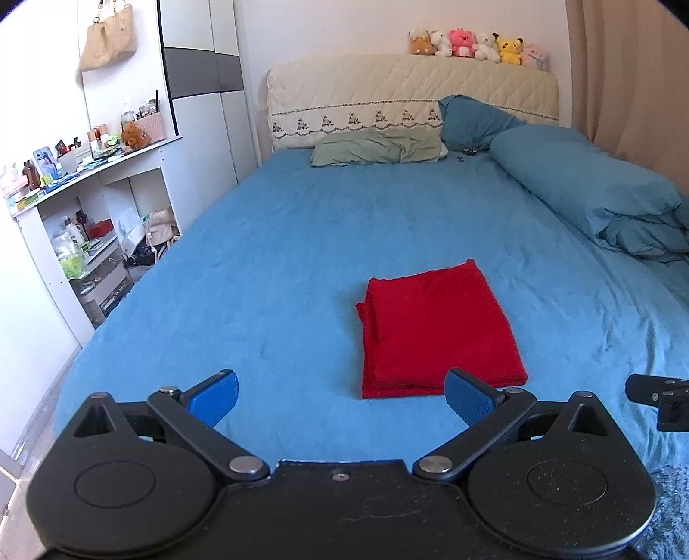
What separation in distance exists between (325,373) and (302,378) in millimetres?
33

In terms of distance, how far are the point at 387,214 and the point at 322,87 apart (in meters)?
1.20

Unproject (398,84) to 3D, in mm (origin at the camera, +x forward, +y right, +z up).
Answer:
(1503, 282, 1176)

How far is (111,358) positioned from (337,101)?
66.59 inches

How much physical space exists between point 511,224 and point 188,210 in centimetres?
122.6

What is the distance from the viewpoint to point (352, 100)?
5.150 feet

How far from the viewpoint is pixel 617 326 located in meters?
0.42

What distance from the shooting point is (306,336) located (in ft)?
1.62

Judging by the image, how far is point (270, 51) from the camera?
1.50 meters

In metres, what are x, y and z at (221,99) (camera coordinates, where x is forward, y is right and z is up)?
(1.387, -0.682, 1.042)

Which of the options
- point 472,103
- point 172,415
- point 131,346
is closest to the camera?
point 172,415

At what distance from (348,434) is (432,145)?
137.8 cm

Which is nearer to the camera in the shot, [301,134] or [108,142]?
[108,142]

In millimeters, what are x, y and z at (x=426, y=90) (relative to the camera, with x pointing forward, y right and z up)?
(1499, 441, 1144)

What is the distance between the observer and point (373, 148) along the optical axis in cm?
137.6

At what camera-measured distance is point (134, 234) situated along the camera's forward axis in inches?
43.31

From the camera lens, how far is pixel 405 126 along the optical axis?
63.11 inches

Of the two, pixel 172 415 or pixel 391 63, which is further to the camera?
pixel 391 63

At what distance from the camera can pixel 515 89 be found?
55.23 inches

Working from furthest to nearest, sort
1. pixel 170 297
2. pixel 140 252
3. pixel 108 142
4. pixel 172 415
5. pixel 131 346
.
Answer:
1. pixel 140 252
2. pixel 108 142
3. pixel 170 297
4. pixel 131 346
5. pixel 172 415

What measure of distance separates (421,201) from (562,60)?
155.4cm

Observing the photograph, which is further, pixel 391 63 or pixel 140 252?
pixel 391 63

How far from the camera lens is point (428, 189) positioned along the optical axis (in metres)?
1.05
